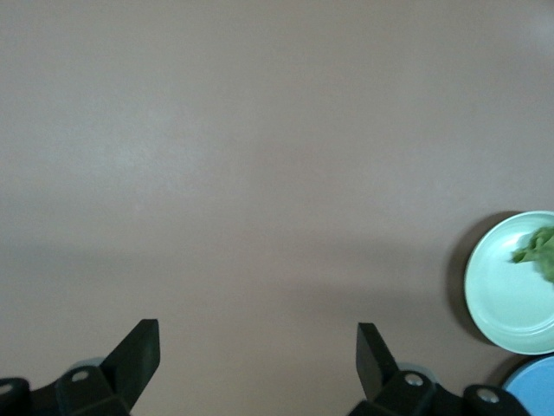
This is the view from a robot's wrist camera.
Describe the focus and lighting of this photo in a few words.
Slightly soft focus, with dim, uneven lighting.

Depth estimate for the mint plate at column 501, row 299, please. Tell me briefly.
Roughly 0.472 metres.

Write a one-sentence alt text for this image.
A robot gripper's black fingers reach over a mostly bare, pale surface with dishes at the right edge.

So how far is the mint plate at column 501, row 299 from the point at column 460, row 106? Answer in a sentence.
The distance is about 0.279 metres.

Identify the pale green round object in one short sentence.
It is a shallow dish, like a plate or bowl, partly cut off by the edge of the photo.

